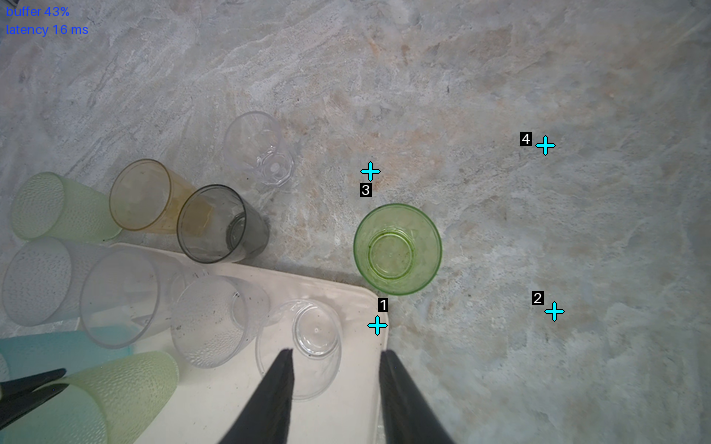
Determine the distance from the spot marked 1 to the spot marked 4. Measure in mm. 272 mm.
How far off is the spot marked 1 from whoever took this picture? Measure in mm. 273 mm.
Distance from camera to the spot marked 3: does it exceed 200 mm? Yes.
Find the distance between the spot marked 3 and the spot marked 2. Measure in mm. 240 mm.
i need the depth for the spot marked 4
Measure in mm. 287 mm.
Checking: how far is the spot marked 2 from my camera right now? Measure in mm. 254 mm.
